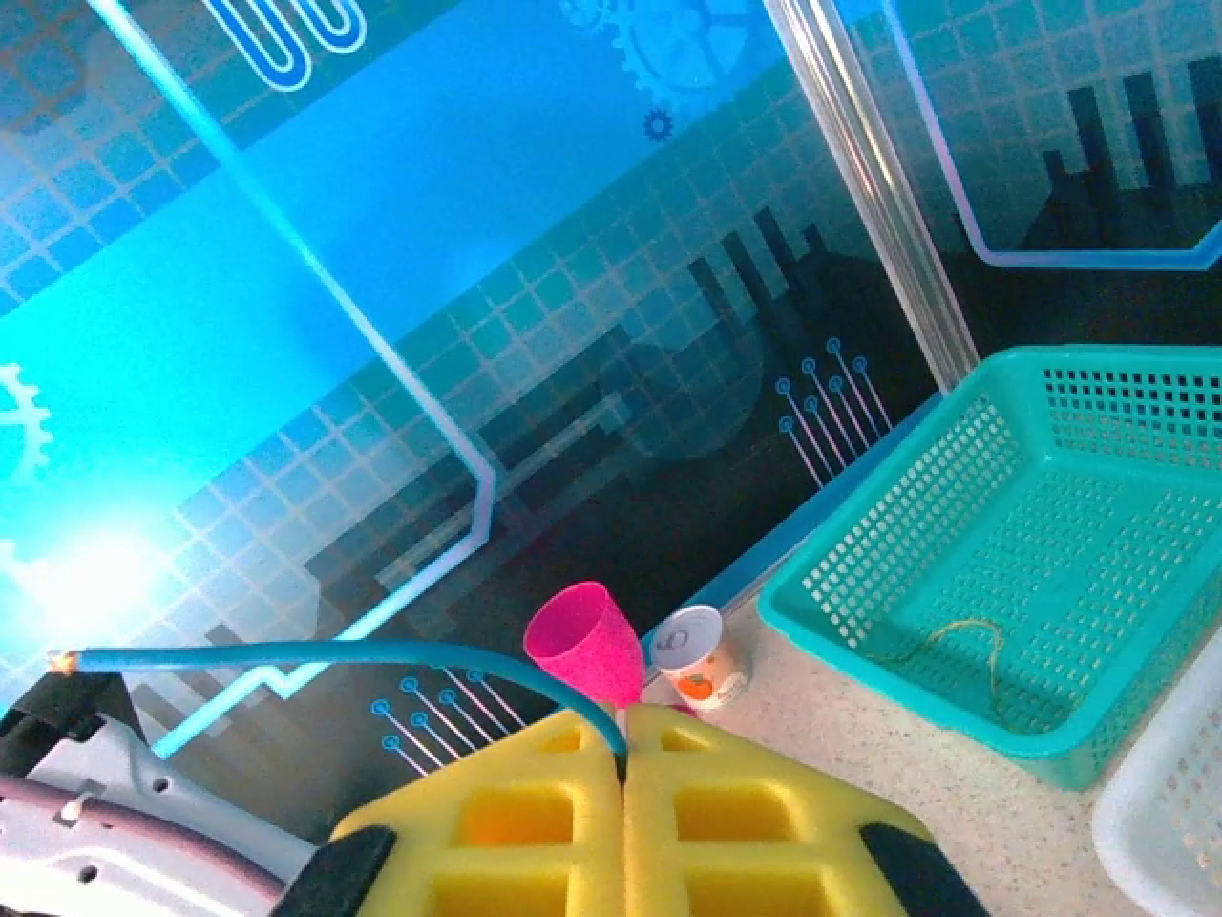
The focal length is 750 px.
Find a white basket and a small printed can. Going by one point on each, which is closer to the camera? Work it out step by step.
White basket: pixel (1156, 826), depth ≈ 34.6 cm
Small printed can: pixel (694, 650), depth ≈ 65.8 cm
Comparison: 34.6 < 65.8
Closer: white basket
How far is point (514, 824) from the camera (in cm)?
7.4
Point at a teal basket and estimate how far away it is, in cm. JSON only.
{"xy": [1016, 581], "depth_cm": 59.7}
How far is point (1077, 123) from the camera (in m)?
0.568
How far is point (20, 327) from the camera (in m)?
0.574
